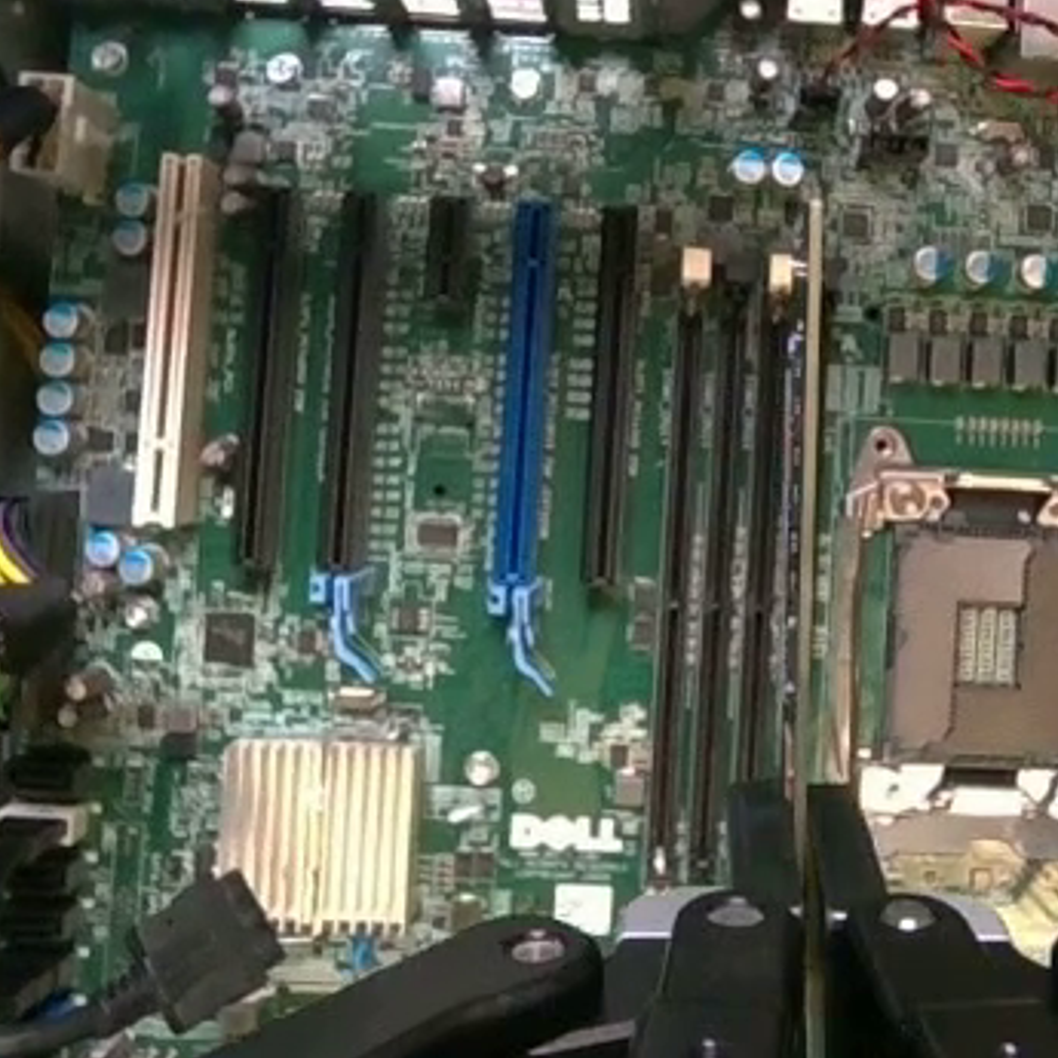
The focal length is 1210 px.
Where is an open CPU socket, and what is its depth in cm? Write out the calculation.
Position in the image: (989, 648)
Edges: (974, 853), (998, 473)
Size in pixels = √((998 - 974)² + (853 - 473)²) = 381 px
Real size ≈ 9.0 cm
Distance from the camera = focal length · real size / size in pixels = 1210 · 9.0 / 381 = 28.6 cm
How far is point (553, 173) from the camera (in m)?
0.297
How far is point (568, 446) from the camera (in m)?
0.293
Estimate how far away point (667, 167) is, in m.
0.298
